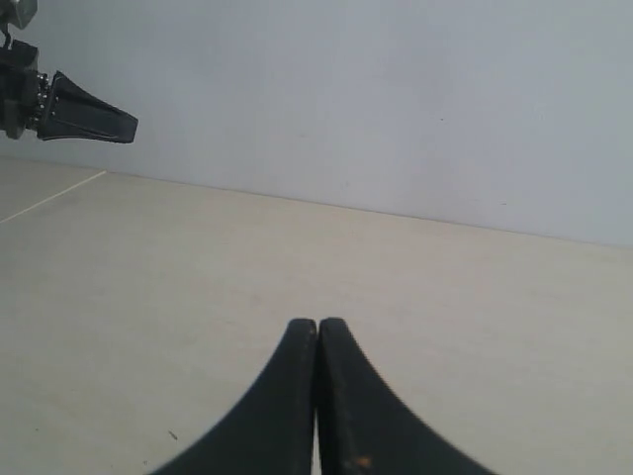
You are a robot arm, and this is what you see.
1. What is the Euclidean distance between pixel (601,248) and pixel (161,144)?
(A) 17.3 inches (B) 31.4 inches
B
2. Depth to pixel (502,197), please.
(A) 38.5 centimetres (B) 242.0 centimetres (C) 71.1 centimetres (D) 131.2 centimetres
C
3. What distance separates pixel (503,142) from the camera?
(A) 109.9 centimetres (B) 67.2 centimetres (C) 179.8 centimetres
B
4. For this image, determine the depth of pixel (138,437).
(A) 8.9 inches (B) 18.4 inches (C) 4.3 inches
B
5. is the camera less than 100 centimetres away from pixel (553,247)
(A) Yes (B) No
A
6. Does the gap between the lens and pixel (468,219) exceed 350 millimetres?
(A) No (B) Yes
B
